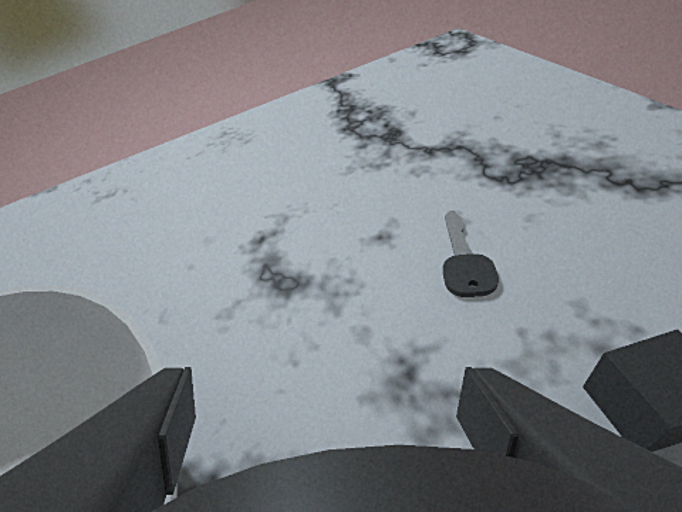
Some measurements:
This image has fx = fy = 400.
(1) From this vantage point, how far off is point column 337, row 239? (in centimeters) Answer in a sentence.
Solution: I'd estimate 21.4cm.
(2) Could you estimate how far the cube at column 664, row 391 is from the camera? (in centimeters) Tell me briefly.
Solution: Depth: 12.1cm.
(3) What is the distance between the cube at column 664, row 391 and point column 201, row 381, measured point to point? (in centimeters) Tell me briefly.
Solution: About 15.6cm, straight-line.
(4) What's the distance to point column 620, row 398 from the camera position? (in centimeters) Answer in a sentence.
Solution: I'd say 13.1cm.
